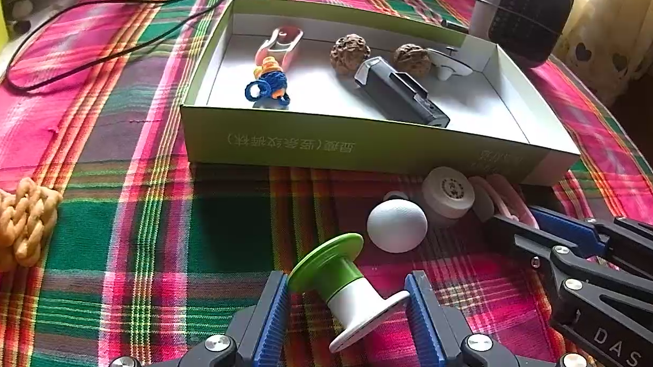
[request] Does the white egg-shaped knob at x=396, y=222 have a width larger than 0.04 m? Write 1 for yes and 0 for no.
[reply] 0
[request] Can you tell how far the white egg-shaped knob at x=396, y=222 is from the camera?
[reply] Approximately 0.134 m.
